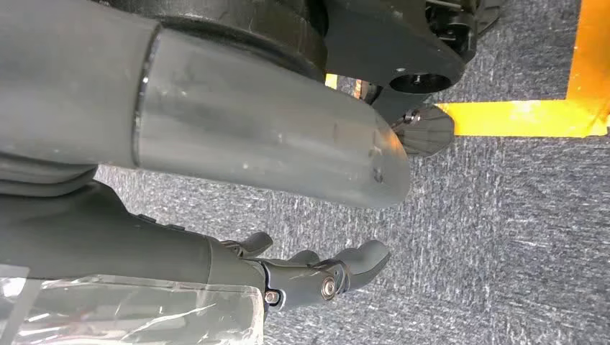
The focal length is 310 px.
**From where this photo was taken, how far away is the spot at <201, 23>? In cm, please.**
Estimated at 11.8cm.

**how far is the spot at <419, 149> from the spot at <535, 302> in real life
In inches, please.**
approx 15.3in

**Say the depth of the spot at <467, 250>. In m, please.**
It's roughly 0.680m from the lens.

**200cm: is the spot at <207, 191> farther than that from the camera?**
No

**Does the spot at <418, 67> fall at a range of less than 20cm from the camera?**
No

